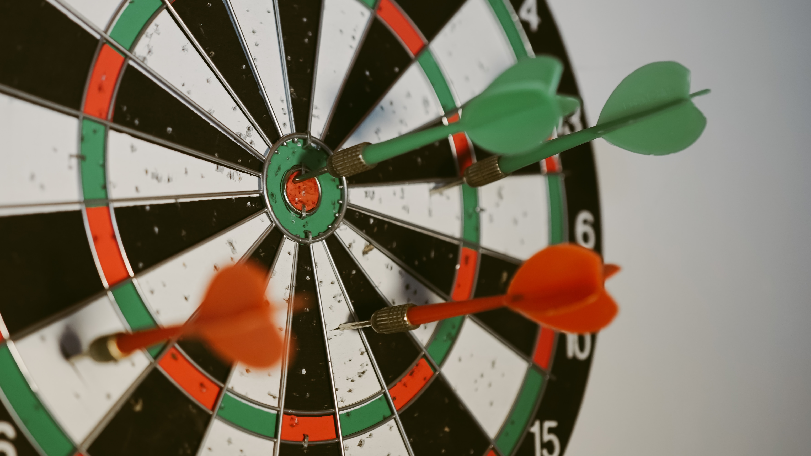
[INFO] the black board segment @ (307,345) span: 2.3 inches.
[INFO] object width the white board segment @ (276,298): 0.7 inches.
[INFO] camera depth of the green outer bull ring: 12.7 inches.
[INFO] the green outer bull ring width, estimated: 1.6 inches.
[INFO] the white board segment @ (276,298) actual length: 2.2 inches.
